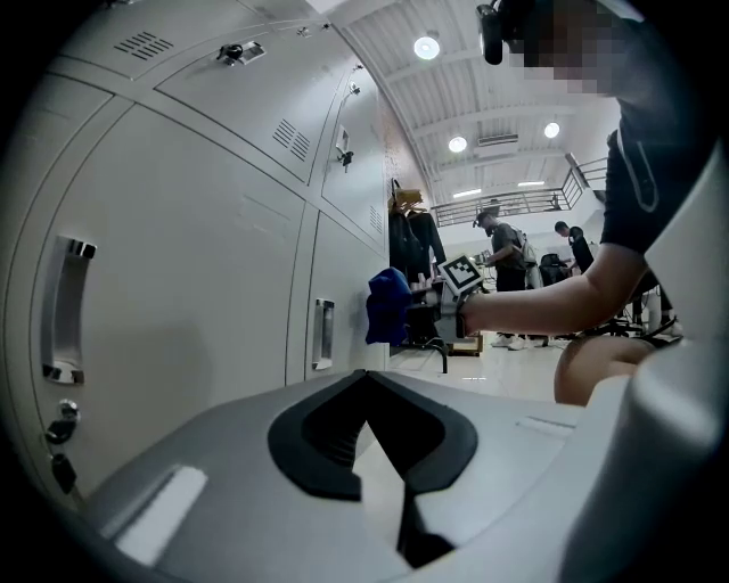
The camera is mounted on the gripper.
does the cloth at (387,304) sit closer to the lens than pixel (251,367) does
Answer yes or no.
No.

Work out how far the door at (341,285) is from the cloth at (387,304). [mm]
91 millimeters.

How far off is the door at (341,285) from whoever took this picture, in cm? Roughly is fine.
30 centimeters.

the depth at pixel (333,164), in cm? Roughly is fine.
31 centimeters.

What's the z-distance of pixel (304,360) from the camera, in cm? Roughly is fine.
22 centimeters.

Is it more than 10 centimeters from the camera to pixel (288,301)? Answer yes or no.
Yes.

